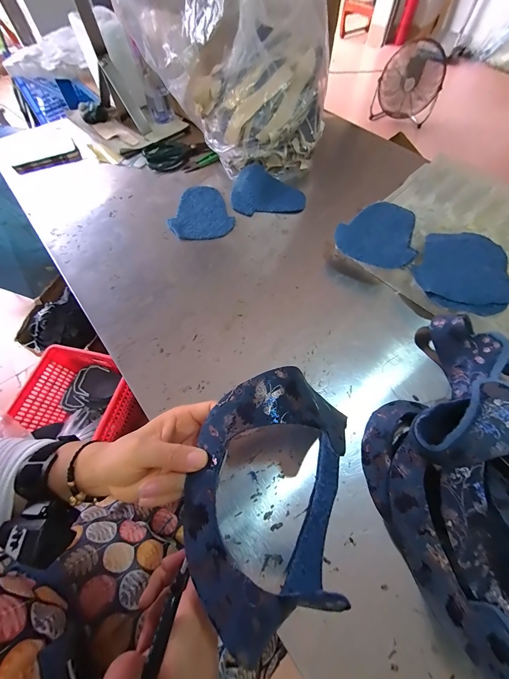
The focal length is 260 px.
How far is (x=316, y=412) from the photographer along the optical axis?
0.226m

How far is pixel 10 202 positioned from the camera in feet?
4.200

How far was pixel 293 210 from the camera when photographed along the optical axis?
0.536m

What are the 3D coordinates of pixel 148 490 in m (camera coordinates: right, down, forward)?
(-0.077, 0.110, 0.189)

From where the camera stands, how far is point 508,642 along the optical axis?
0.199m

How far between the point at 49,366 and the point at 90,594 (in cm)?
104.3

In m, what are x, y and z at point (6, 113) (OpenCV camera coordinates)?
(-1.478, -1.346, 1.545)

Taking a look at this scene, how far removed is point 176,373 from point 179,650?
258 mm

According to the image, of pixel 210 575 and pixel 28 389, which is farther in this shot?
pixel 28 389

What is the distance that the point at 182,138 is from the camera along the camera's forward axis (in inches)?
27.67

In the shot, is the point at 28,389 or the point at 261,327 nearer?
the point at 261,327

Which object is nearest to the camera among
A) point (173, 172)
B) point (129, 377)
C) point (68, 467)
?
point (68, 467)

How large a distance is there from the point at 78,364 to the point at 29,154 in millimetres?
795

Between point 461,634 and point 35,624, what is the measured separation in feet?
1.143

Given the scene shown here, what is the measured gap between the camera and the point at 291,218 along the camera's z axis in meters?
0.529

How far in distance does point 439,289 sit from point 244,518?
412 mm

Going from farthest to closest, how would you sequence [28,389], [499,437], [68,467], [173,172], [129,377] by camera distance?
[28,389] → [173,172] → [129,377] → [499,437] → [68,467]

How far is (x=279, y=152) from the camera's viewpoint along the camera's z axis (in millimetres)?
556

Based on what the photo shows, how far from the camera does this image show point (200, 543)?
0.178m

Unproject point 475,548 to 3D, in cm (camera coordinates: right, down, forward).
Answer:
(20.2, 19.2, 23.8)

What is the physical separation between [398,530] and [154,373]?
0.345 m

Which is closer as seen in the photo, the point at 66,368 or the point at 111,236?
the point at 111,236

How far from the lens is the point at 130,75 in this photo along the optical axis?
66.1 centimetres
